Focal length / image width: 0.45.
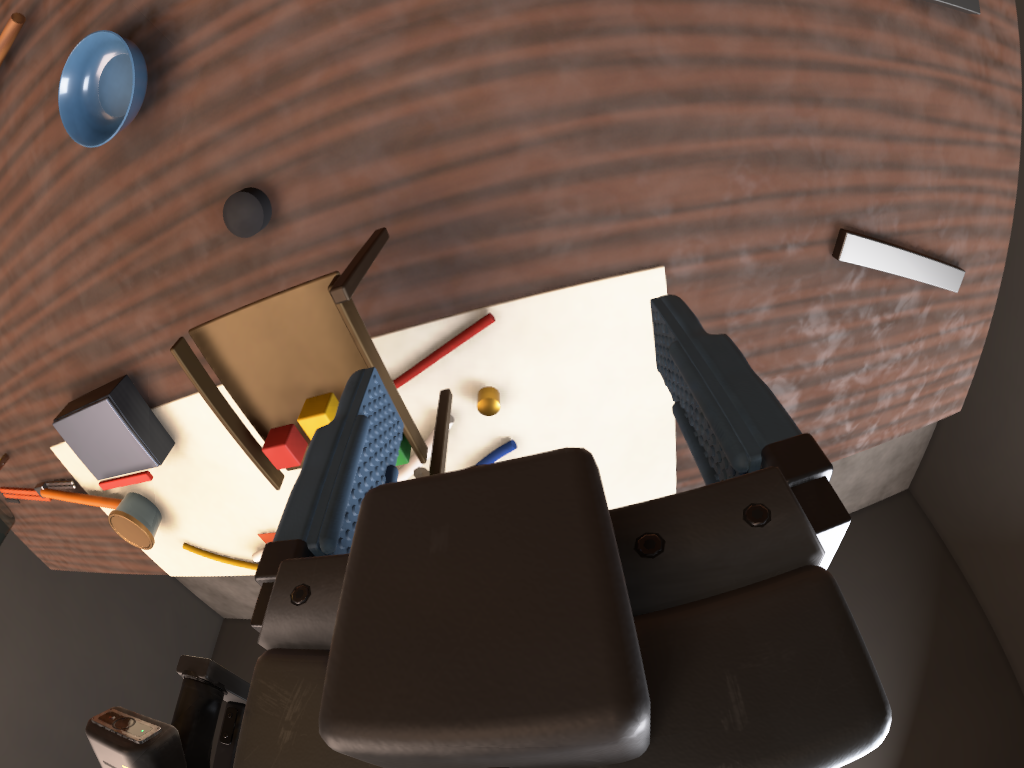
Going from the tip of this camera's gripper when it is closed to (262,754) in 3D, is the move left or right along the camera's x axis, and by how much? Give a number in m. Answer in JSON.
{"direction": "left", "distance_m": 0.039}

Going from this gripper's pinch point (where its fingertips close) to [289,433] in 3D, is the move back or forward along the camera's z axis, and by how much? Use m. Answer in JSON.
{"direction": "forward", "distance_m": 0.182}

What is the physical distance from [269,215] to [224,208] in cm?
4.4

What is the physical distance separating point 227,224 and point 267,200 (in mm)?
43

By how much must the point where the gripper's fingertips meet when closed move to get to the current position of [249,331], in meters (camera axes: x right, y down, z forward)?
(-0.190, -0.031, 0.136)

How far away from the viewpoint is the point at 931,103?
290 mm

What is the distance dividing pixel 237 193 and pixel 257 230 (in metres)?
0.040

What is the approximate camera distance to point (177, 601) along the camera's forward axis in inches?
82.25

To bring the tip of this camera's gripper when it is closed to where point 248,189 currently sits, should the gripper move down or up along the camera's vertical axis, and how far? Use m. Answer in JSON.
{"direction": "up", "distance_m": 0.167}

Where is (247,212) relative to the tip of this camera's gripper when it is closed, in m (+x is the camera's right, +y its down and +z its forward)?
(-0.232, -0.143, 0.180)

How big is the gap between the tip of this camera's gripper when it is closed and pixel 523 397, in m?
0.336

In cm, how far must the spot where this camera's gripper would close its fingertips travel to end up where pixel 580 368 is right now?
32.4

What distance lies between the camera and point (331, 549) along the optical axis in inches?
3.82

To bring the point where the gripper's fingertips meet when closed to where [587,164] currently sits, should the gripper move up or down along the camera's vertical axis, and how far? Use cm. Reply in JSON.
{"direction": "up", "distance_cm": 17.9}

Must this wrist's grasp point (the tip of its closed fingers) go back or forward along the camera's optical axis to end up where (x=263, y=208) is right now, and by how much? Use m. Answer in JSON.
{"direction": "forward", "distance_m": 0.189}

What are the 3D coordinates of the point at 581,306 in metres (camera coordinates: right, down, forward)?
(0.066, -0.074, 0.433)

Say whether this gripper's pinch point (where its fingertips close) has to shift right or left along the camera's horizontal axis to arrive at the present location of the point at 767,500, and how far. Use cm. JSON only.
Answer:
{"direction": "right", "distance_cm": 3.8}

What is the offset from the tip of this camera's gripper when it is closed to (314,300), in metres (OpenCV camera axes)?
(-0.133, -0.049, 0.126)

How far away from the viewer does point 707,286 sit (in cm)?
42.7

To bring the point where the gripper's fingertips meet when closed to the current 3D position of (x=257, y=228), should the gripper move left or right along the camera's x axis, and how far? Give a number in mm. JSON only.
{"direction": "left", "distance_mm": 229}
